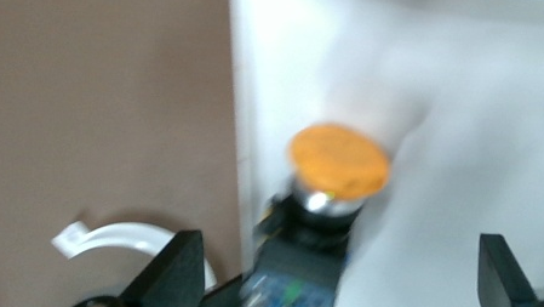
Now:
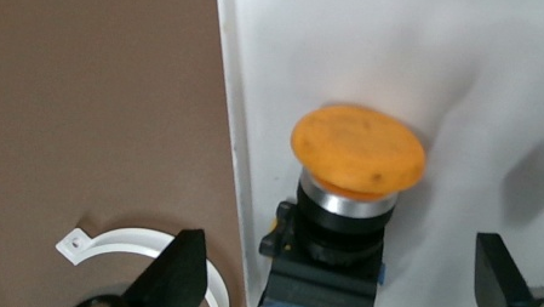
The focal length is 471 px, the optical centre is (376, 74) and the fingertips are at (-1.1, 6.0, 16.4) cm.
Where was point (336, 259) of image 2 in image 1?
[314, 244]
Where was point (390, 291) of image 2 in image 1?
[352, 269]
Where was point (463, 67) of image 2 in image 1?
[420, 103]
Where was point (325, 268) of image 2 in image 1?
[305, 250]
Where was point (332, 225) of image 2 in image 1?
[313, 219]
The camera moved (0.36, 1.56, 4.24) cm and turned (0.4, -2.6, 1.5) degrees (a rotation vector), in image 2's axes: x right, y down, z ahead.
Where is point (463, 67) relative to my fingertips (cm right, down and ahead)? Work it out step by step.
Same point in image 1: (420, 103)
Lens distortion: small
With the camera's turn undone = (420, 103) rotated by (-0.4, 2.6, -1.5) degrees = (442, 105)
Parallax in y = 105 - 67 = 38 px
Pixels from centre = 105 - 74 = 31 px
Depth = (focal length · move down - pixels from centre · move ahead) / parallax = (471 · 1.56 - 31 · 4.24) / 38 = (734.76 - 131.44) / 38 = 603.32 / 38 = 15.9 cm
Right of the camera = (x - centre x) · depth / focal length = (463 - 376) · 15.9 / 471 = 2.9 cm
Down from the camera = (y - centre y) · depth / focal length = (67 - 74) · 15.9 / 471 = -0.2 cm
Offset = (right, down, depth) - fingertips = (2.9, -0.2, 15.9) - (-1.1, 6.0, 16.4) = (4.0, -6.2, -0.5) cm
Between the fingers? no
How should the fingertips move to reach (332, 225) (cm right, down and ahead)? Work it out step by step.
Same point in image 1: (313, 219)
Lens distortion: small
With the camera's turn undone = (313, 219) rotated by (-0.4, 2.6, -1.5) degrees = (338, 223)
Parallax in x = 338 - 332 = 6 px, too small to triangulate
Depth ≈ 16.3 cm
Right of the camera = (x - centre x) · depth / focal length = (332 - 376) · 16.3 / 471 = -1.5 cm
Down from the camera = (y - centre y) · depth / focal length = (225 - 74) · 16.3 / 471 = 5.2 cm
Offset = (right, down, depth) - fingertips = (-1.5, 5.2, 16.3) - (-1.1, 6.0, 16.4) = (-0.4, -0.8, -0.1) cm
Between the fingers? yes
